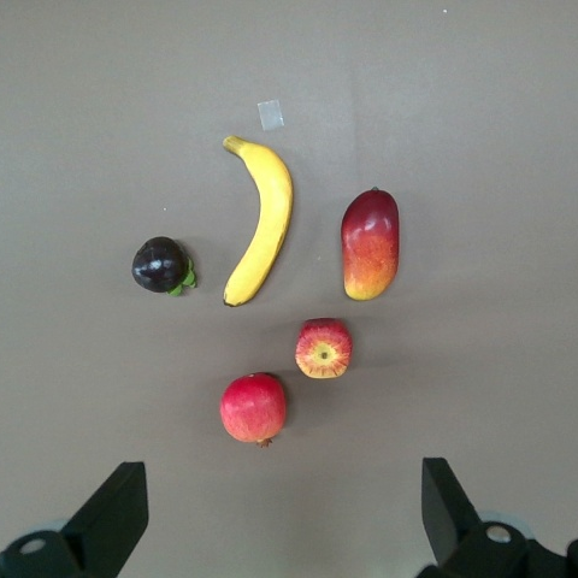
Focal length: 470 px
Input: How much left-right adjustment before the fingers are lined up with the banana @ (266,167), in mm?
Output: 45 mm to the left
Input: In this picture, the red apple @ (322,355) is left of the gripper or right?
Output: right
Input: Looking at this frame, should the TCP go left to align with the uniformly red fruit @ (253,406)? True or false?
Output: true
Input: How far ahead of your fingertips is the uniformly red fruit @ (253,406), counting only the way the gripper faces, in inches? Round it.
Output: 14 in
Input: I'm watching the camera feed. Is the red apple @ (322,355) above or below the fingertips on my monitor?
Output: above
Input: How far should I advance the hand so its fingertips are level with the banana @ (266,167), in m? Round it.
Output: 0.36 m
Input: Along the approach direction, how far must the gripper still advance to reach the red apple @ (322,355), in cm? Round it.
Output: 35 cm
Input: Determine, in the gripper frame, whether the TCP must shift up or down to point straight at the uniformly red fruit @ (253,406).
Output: down
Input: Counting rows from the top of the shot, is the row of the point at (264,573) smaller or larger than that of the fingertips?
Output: larger
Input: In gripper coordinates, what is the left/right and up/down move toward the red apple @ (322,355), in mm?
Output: 15 mm to the right, 36 mm down
